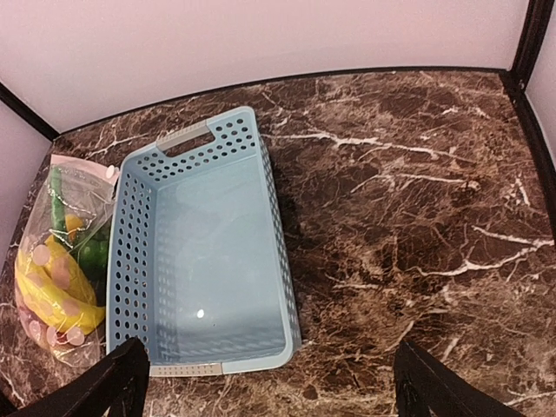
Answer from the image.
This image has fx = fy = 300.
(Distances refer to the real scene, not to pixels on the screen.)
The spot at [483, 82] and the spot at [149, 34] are 57.7 cm apart.
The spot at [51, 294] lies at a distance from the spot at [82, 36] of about 48.8 cm.
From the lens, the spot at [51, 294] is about 29.2 cm away.
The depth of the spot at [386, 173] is 35.2 cm.
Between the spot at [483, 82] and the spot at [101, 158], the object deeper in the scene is the spot at [101, 158].
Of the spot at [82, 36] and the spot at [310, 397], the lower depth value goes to the spot at [310, 397].
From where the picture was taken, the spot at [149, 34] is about 44.7 cm away.
